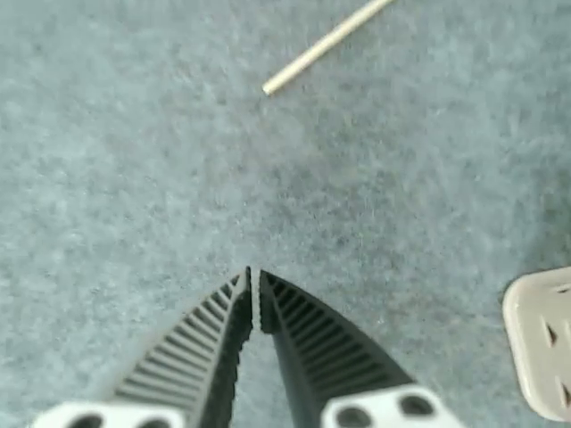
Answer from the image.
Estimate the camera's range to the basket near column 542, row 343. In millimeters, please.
198 mm.
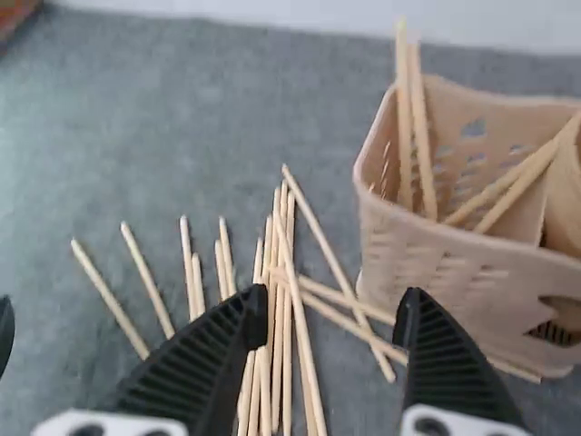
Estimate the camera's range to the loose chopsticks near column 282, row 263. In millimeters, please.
311 mm.
